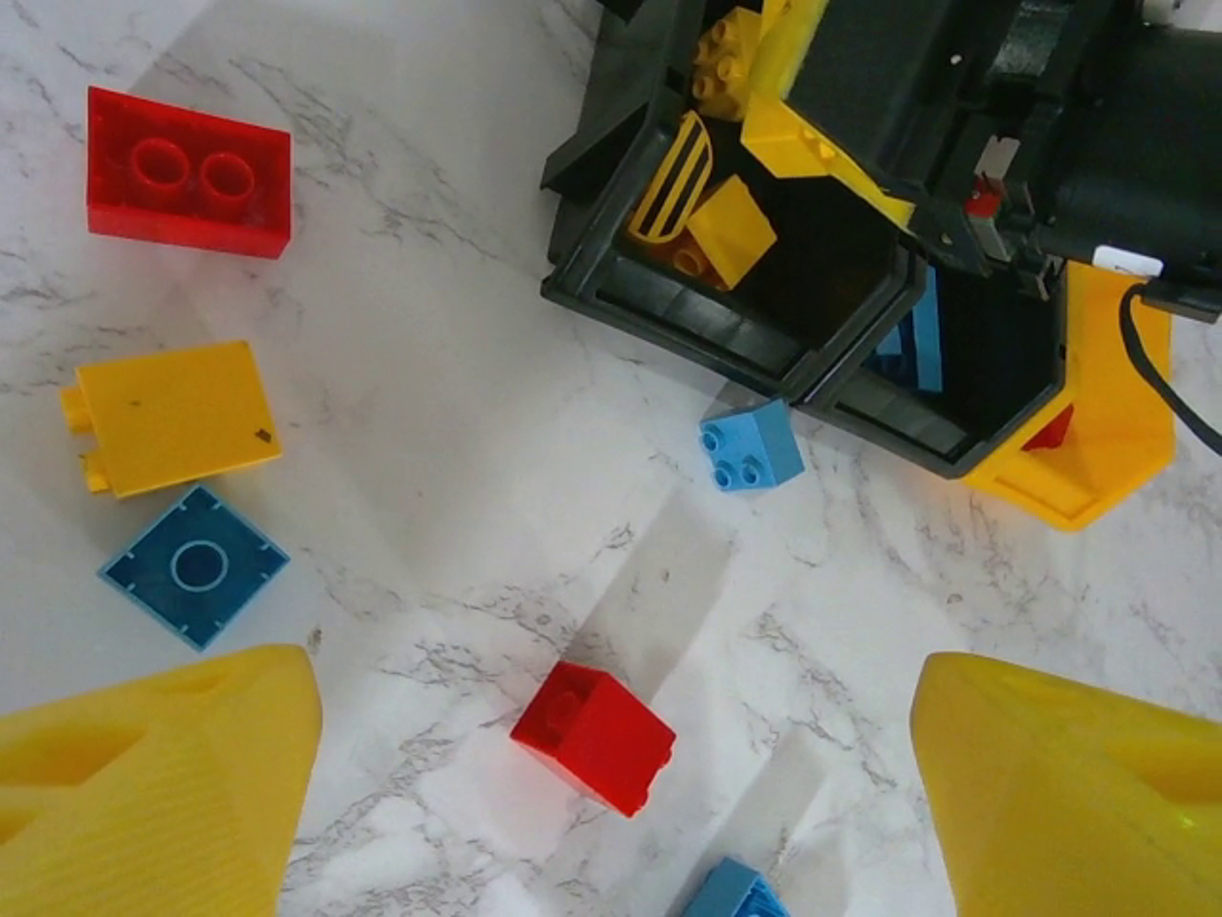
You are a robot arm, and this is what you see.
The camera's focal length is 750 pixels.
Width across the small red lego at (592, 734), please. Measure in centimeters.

about 3.4 centimeters

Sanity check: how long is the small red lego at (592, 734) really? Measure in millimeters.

about 49 millimeters

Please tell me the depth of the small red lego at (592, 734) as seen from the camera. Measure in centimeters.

about 23.8 centimeters

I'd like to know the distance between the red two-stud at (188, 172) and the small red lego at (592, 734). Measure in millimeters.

about 200 millimeters

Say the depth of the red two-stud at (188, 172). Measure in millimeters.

about 198 millimeters

